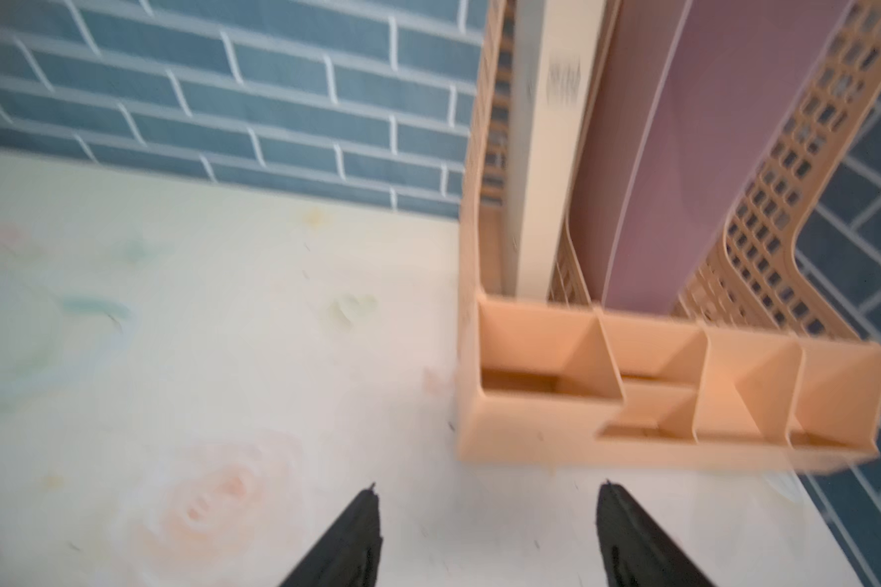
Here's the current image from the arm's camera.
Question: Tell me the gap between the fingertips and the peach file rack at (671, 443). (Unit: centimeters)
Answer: 18.9

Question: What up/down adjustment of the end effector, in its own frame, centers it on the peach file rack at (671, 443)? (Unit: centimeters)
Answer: down: 9.2

